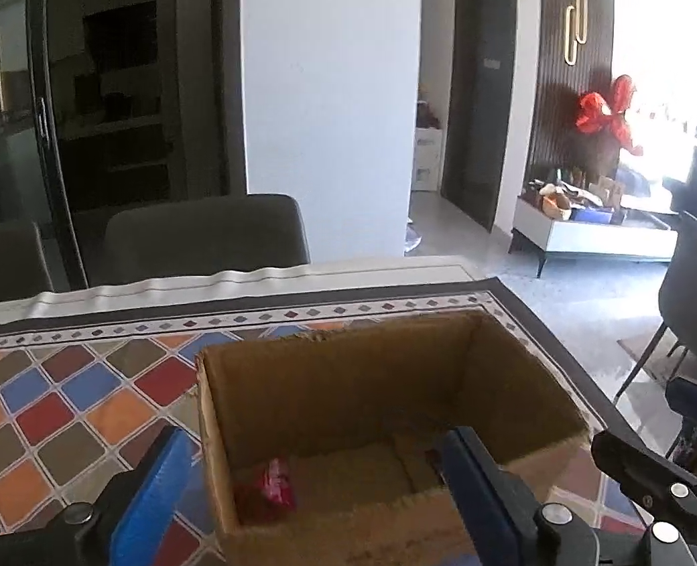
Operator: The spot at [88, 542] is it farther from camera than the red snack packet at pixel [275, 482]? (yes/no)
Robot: no
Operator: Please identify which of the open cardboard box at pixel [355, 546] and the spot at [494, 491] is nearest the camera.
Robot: The spot at [494, 491], by the look of it.
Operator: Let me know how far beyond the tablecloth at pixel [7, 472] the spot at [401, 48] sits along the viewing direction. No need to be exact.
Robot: About 965 millimetres.
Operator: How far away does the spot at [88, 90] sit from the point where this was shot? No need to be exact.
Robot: That's 2710 millimetres.
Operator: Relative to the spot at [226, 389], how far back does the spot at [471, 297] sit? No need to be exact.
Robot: Something like 365 millimetres.
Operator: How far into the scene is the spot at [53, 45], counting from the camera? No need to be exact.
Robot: The camera is 2355 millimetres from the spot at [53, 45].
